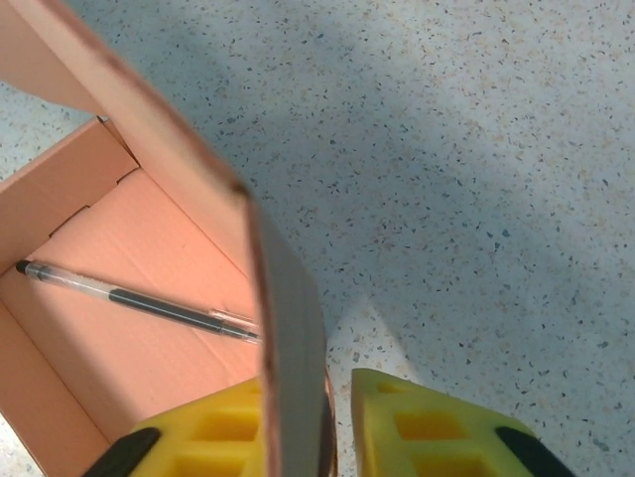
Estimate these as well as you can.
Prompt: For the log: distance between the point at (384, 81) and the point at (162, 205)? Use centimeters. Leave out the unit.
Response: 15.3

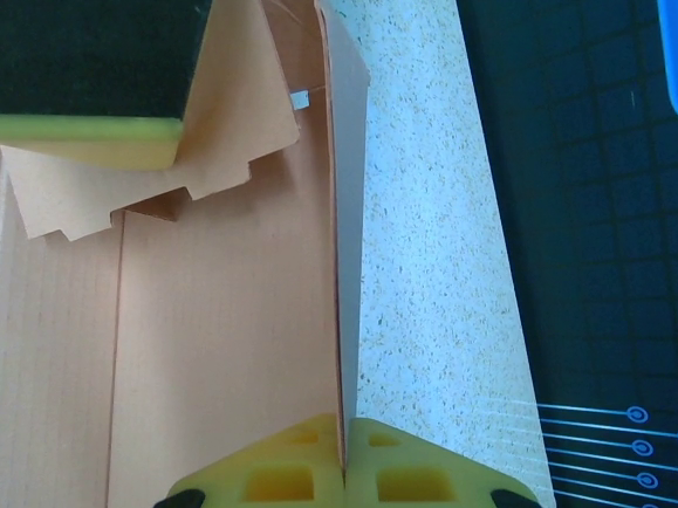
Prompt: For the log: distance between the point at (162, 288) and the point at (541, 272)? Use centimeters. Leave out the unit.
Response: 41.2

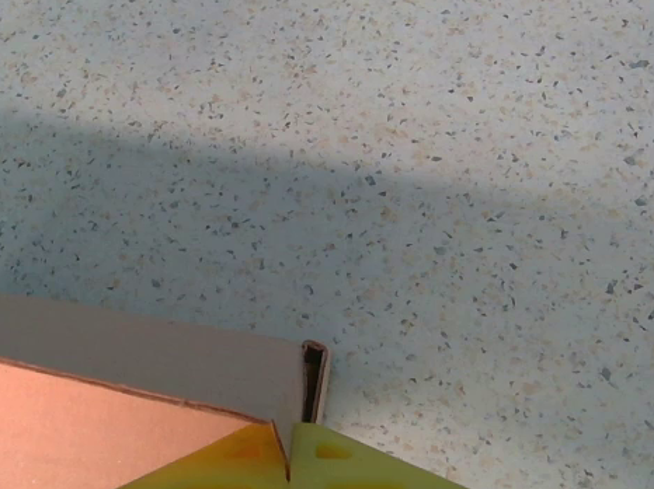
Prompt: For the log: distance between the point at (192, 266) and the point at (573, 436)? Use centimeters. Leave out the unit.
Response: 15.4

